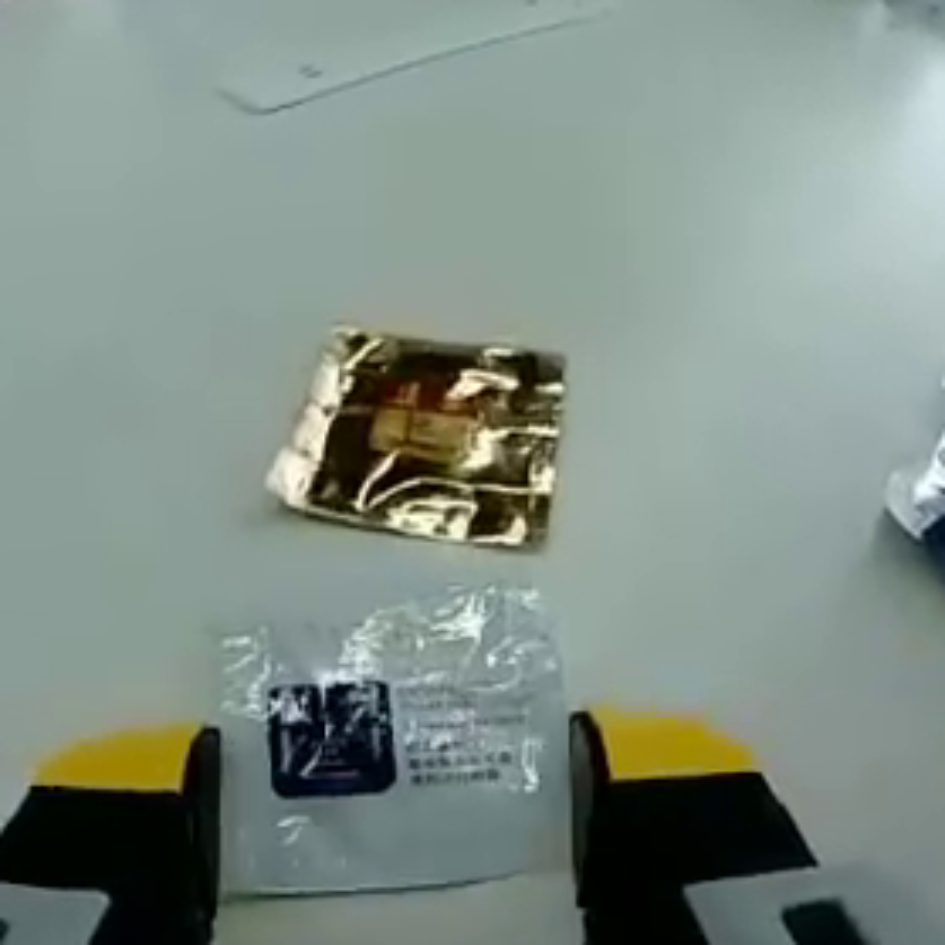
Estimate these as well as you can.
What gripper opening do I need for the gold sachet? (Unit: cm)
=> 6.2
